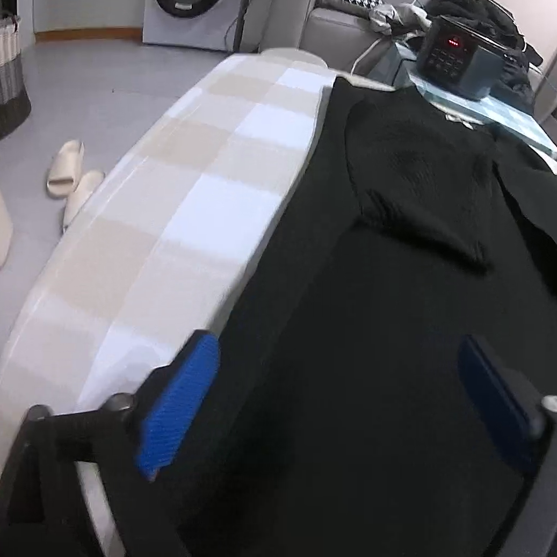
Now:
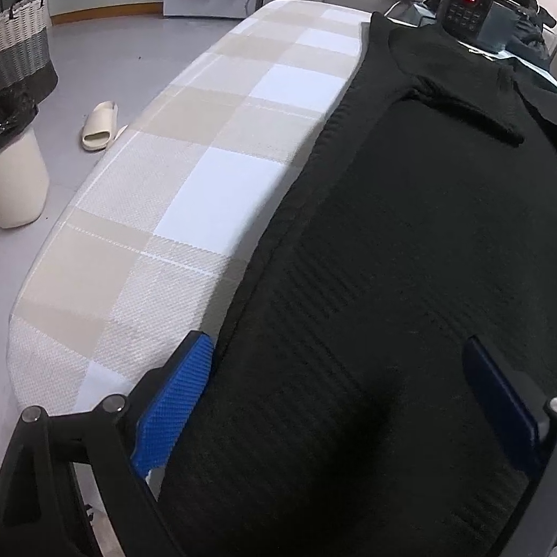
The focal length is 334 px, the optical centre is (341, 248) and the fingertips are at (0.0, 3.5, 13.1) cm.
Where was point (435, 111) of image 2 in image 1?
[389, 240]
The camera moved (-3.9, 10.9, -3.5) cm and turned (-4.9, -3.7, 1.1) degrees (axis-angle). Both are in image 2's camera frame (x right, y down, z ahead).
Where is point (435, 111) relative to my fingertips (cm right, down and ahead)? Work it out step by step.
Match in image 1: (389, 240)
Lens distortion: too large to triangulate
Depth by eye ≈ 29.6 cm
Right of the camera ≈ 9.2 cm
Down from the camera ≈ -13.3 cm
From the fingertips = (right, down, depth) − fingertips = (9.2, -13.3, 29.6) − (0.0, 3.5, 13.1) = (9.2, -16.8, 16.5) cm
Between the fingers? no
